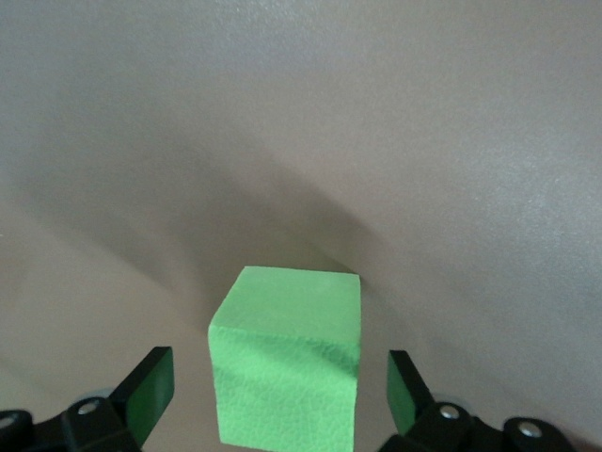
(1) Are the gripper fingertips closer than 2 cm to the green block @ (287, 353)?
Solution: Nope.
